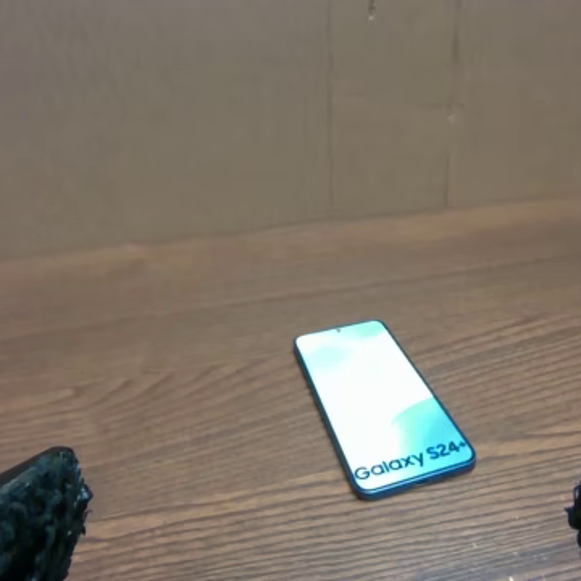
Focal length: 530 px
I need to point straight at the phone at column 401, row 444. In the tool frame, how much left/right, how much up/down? 3.7 centimetres right / 14.8 centimetres down.
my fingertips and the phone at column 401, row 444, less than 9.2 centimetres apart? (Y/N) N.
